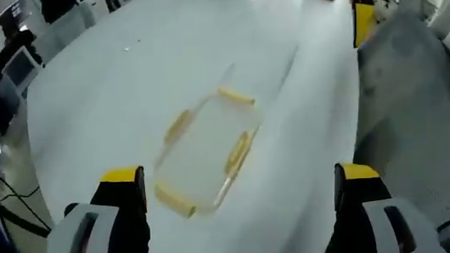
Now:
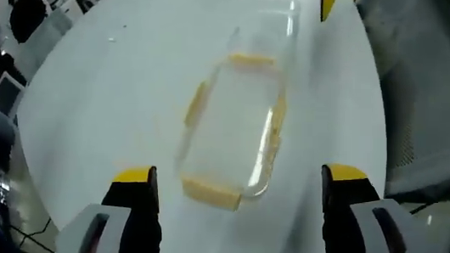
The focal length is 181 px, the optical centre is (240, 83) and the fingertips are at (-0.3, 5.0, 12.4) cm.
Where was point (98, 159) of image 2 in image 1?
[94, 152]
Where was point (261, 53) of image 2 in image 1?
[244, 93]
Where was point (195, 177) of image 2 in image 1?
[162, 185]
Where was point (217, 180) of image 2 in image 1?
[180, 191]
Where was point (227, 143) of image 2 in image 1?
[194, 164]
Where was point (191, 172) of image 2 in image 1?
[161, 181]
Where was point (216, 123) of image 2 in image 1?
[190, 146]
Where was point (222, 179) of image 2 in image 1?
[184, 190]
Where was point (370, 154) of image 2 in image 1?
[322, 193]
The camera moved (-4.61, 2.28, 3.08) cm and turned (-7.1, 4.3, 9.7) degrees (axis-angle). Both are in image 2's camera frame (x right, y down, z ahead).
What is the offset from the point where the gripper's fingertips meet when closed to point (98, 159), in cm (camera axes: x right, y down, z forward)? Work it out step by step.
In image 1: (94, 152)
Lens distortion: too large to triangulate
Estimated depth ≈ 19.2 cm
Right of the camera ≈ -21.7 cm
Down from the camera ≈ 11.4 cm
Offset = (right, down, depth) − fingertips = (-21.7, 11.4, 19.2) − (-0.3, 5.0, 12.4) = (-21.4, 6.4, 6.8) cm
Between the fingers? no
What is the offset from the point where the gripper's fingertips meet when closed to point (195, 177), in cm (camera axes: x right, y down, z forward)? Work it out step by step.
In image 1: (162, 185)
Lens distortion: too large to triangulate
Estimated depth ≈ 17.8 cm
Right of the camera ≈ -5.0 cm
Down from the camera ≈ 10.5 cm
Offset = (right, down, depth) − fingertips = (-5.0, 10.5, 17.8) − (-0.3, 5.0, 12.4) = (-4.7, 5.5, 5.4) cm
Between the fingers? no
